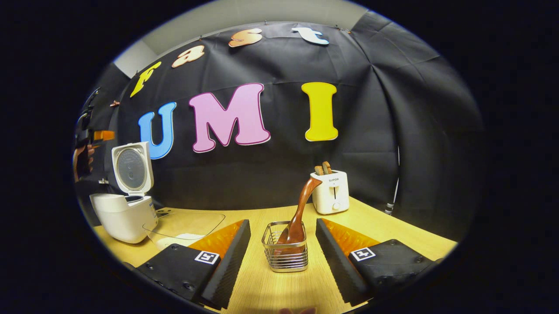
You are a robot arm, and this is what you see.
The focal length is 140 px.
[request] What distance separates the wooden spoon near <299, 213> from the camera?
[reply] 23.7 centimetres
[request] What distance separates the toaster near <330, 192> from the camera?
[reply] 45.8 centimetres
[request] What distance separates point <304, 162> from the camera?
[reply] 63.1 centimetres
[request] What distance separates point <217, 169> from the camera?
[reply] 59.4 centimetres
[request] What distance separates point <171, 109> from the camera?
[reply] 49.6 centimetres
[request] What distance separates point <170, 139> from the camera?
[reply] 52.1 centimetres
[request] What is the depth value of point <349, 156>?
[reply] 61.1 centimetres
[request] From this vantage point, how far off is point <178, 94>?
[reply] 49.5 centimetres
